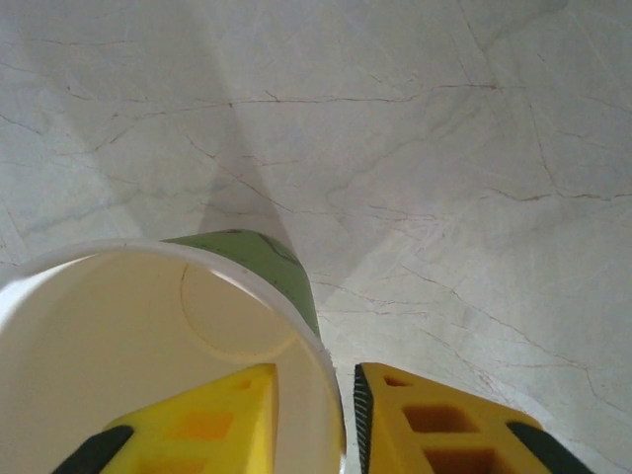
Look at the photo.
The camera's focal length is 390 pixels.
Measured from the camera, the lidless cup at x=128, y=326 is 13 cm away.
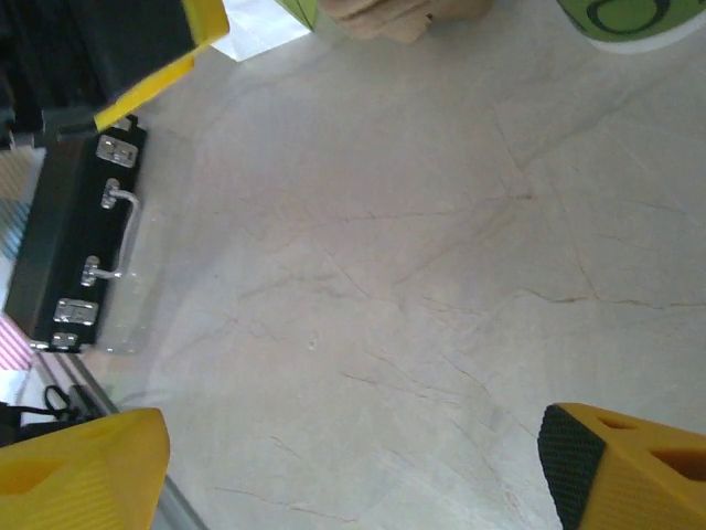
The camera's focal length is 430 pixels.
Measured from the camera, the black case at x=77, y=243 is 50 cm away.
